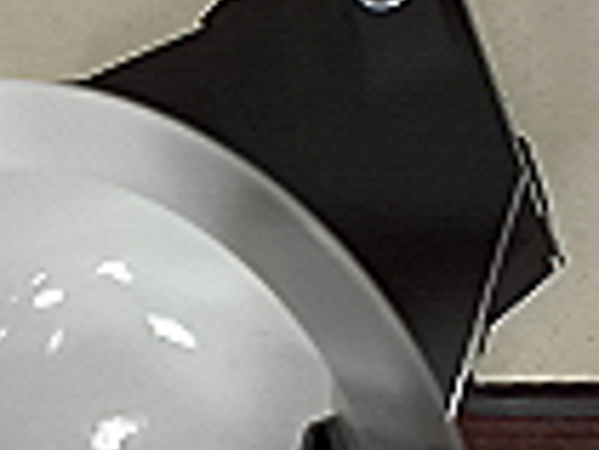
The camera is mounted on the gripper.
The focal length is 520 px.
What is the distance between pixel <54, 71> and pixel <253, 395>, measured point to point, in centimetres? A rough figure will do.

61 centimetres

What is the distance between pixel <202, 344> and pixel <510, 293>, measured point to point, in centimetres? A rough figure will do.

30 centimetres

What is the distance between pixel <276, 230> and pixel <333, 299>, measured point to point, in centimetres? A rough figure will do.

2 centimetres

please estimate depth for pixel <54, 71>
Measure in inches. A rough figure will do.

I'd say 25 inches.

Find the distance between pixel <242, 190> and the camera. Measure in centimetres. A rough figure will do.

The depth is 13 centimetres.

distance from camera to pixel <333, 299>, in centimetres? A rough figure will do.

The camera is 13 centimetres from pixel <333, 299>.

